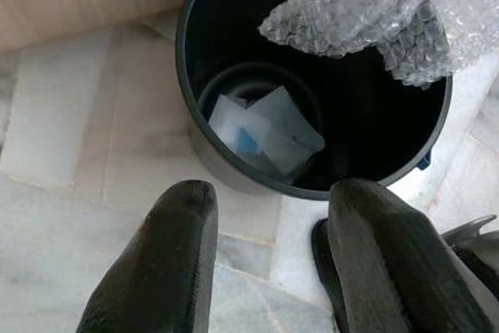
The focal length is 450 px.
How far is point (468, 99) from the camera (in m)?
0.803
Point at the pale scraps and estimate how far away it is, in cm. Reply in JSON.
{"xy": [262, 128], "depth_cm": 70.8}
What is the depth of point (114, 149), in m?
0.680
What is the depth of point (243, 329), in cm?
66.5
